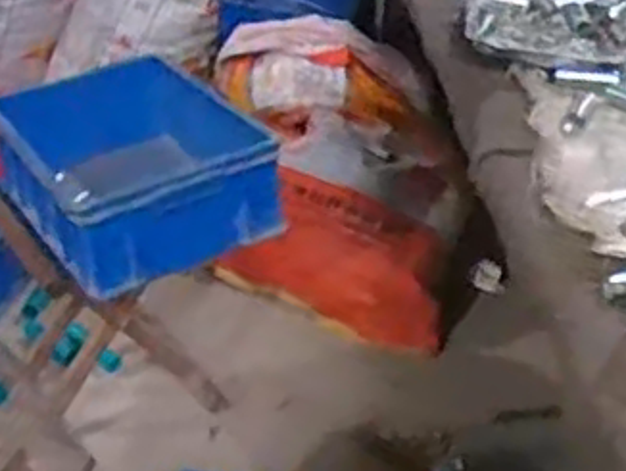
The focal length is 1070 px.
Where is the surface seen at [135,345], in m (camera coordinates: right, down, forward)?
(-0.287, 0.177, 1.717)

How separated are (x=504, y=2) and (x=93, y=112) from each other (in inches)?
23.06

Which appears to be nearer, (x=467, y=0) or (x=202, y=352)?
(x=467, y=0)

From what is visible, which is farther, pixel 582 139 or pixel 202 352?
pixel 202 352

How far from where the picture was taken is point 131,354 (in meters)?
1.710

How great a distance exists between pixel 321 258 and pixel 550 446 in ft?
1.476

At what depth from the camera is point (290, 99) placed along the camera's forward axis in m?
1.881

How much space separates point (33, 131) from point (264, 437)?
1.821 feet

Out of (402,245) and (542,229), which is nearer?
(542,229)

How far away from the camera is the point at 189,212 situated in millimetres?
1323

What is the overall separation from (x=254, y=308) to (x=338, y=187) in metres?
0.242

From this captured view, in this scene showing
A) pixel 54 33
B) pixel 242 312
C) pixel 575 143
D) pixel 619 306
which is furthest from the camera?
pixel 54 33

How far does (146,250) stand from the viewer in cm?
130.2

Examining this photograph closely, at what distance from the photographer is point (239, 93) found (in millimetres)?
1995

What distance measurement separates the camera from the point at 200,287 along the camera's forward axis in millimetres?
1736

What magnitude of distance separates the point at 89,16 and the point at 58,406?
0.917m

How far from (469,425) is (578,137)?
57.9cm

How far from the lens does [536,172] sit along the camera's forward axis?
0.967m

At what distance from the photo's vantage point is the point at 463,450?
4.914 ft

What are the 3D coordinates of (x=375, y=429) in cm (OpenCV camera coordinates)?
(8.7, 27.1, 150.4)

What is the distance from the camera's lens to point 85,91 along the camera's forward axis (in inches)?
59.98

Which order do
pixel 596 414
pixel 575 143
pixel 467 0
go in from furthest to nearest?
pixel 467 0
pixel 575 143
pixel 596 414

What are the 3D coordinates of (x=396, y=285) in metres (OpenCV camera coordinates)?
(0.130, 0.078, 1.687)
